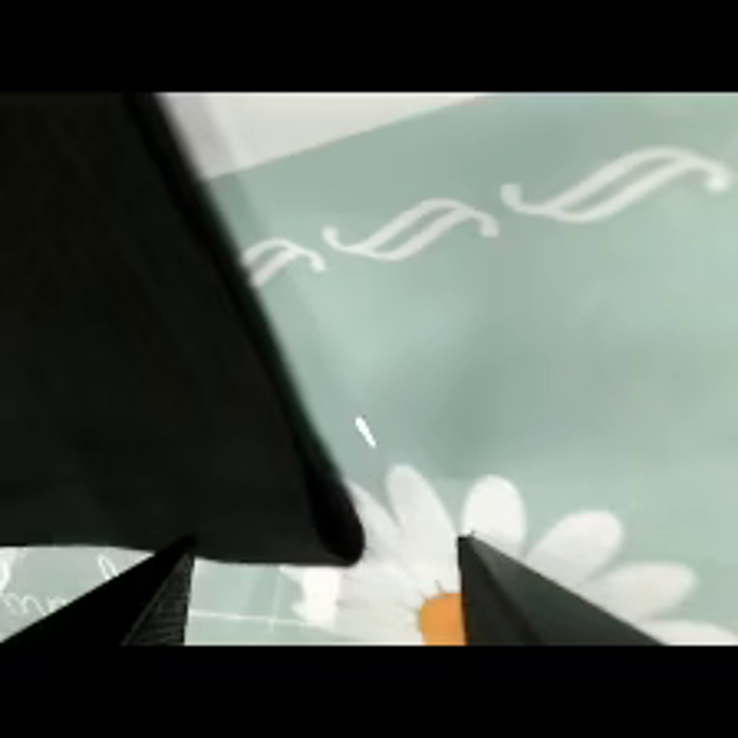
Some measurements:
In camera coordinates, the surface at <611, 252> has a depth of 142 mm.
In camera coordinates, the surface at <281, 202> has a depth of 162 mm.
In camera coordinates, the surface at <60, 423> has a depth of 242 mm.
In camera coordinates, the surface at <298, 179> has a depth of 158 mm.
In camera coordinates, the surface at <607, 568> has a depth of 187 mm.
